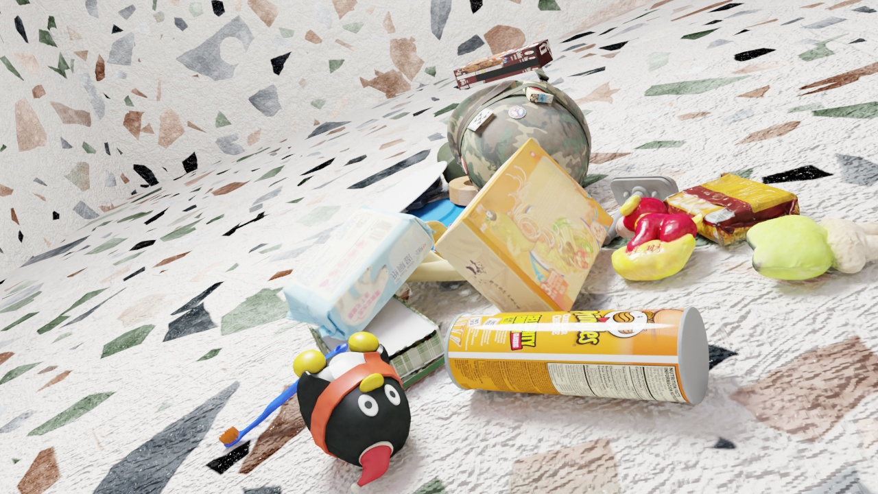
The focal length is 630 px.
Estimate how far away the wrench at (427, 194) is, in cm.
120.9
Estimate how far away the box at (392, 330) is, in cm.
74.0
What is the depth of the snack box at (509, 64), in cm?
95.3
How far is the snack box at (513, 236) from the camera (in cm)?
71.0
